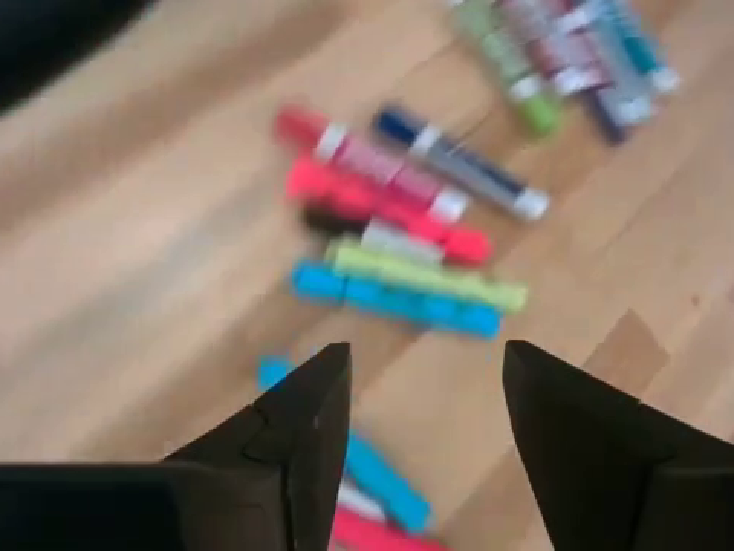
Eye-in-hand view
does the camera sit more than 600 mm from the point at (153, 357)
no
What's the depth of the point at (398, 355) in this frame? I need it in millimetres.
The depth is 288 mm.
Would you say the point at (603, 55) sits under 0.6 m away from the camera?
yes
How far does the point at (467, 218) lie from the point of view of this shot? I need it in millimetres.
Maybe 314 mm.
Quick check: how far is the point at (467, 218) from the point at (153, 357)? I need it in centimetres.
It comes to 19.8 cm.
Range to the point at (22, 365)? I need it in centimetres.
That's 23.9 cm.
